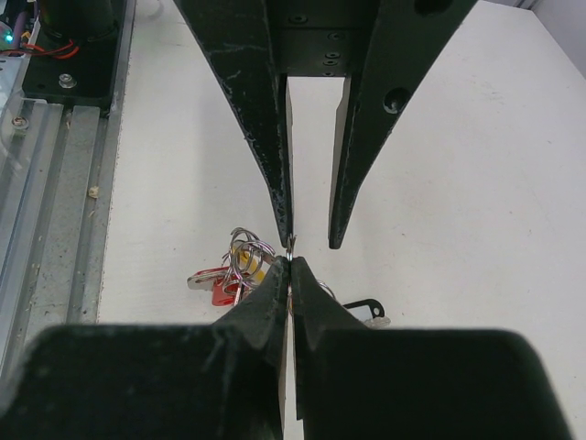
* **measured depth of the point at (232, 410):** 0.032 m.
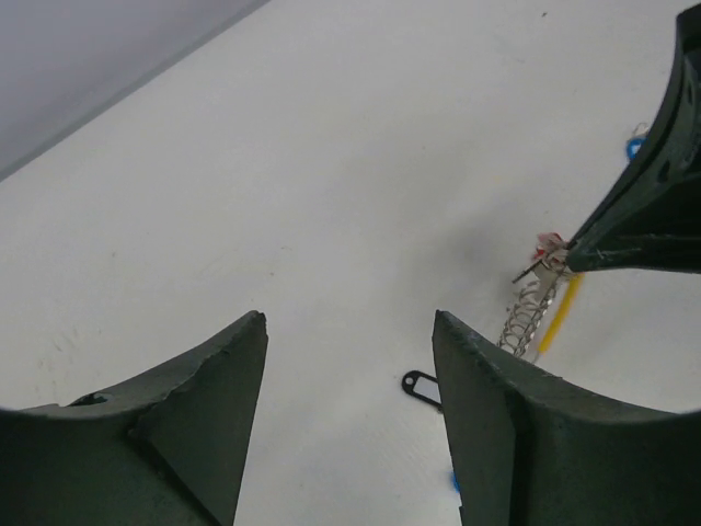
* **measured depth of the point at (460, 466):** 0.111 m.
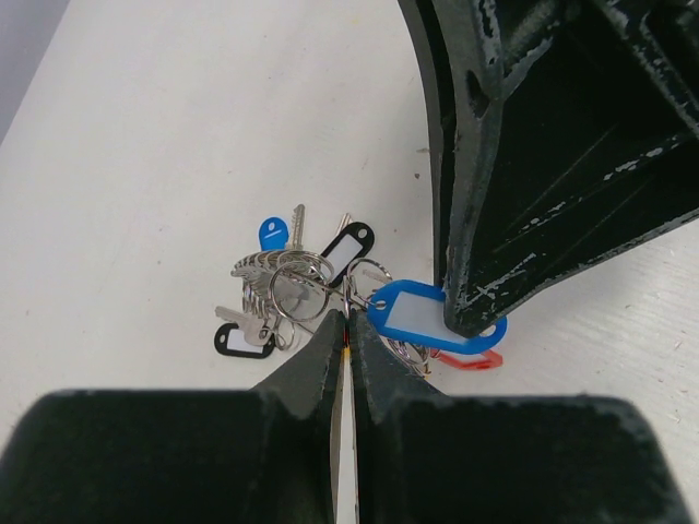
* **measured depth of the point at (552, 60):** 0.086 m.
